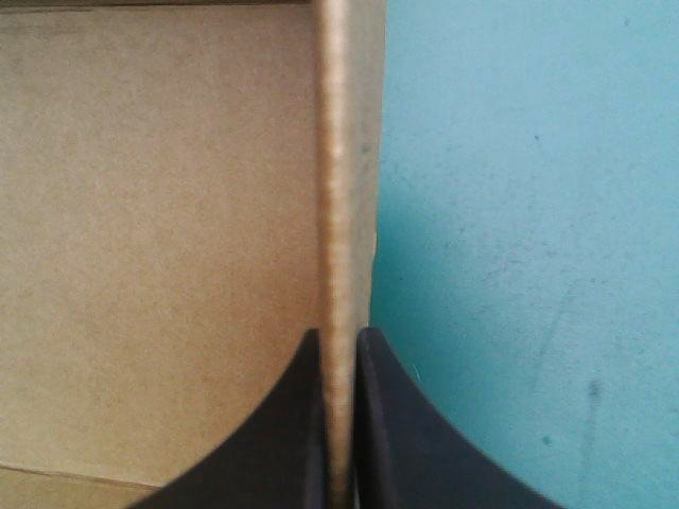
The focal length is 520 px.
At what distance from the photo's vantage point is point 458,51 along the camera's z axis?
339 millimetres

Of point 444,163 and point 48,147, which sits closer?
point 48,147

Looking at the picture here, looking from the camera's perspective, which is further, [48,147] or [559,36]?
[559,36]

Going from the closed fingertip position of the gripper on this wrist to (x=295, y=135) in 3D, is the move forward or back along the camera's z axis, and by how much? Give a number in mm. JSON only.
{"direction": "forward", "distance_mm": 44}

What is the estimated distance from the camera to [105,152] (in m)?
0.175

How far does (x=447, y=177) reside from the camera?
1.069 ft

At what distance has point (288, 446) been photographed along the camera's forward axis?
0.242 feet

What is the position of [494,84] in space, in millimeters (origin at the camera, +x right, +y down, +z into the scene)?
(98, -91, 330)

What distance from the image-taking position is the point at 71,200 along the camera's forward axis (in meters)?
0.180

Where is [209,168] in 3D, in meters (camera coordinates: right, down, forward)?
(-0.042, -0.020, 0.172)

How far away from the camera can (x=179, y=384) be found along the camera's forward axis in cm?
18.9

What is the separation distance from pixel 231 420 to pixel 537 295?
0.636 feet

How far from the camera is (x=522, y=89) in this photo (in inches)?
12.83

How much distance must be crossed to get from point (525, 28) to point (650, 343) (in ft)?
0.658

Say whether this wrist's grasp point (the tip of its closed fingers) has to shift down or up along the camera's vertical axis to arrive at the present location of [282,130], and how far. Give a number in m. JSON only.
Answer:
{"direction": "up", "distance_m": 0.064}

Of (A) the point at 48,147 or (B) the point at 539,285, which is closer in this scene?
(A) the point at 48,147

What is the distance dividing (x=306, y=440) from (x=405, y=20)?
327 millimetres

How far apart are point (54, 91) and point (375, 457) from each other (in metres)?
0.159

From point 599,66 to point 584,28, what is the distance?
27 mm

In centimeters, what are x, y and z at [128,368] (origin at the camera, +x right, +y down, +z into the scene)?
(-7.5, 5.0, 19.0)

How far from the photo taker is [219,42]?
0.164 meters

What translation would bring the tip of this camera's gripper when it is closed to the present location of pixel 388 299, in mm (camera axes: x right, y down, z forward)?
(30, 11, 198)

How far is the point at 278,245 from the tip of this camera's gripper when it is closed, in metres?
0.062

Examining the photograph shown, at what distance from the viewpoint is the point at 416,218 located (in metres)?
0.326

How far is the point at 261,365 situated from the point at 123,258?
0.198ft
